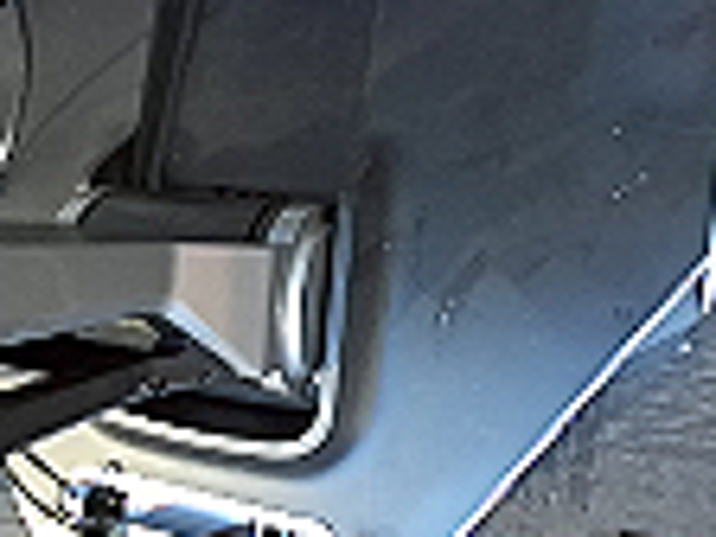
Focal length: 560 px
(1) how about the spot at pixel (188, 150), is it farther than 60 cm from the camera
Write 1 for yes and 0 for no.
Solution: 0
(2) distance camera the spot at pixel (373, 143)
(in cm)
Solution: 40.0 cm
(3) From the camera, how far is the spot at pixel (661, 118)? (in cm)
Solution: 35.8 cm
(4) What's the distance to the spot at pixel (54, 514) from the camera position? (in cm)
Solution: 42.4 cm
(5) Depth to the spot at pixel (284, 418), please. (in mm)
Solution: 413 mm
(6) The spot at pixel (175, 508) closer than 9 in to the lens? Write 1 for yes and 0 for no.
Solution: 0
